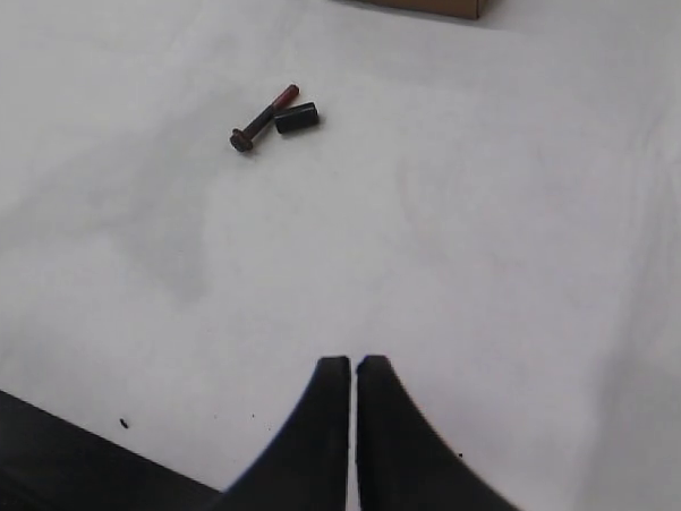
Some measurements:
Give me the range from the camera to point (341, 219). Report lengths in inches. Digits only. 16.3
Point (627, 423) vs point (192, 241), which is nearer the lens? point (627, 423)
Need depth of point (648, 400) from the camera. Report lengths in inches. Digits only. 13.0
Compute the depth difference, point (180, 219) minus point (445, 380). Report lengths in inches. Digits only. 3.4
Looking at this photo, what's the depth of point (290, 391)? Report lengths in inches. Digits only. 14.6
Point (180, 219) and point (192, 241): distance? Report lengths in inches. Digits only. 0.9
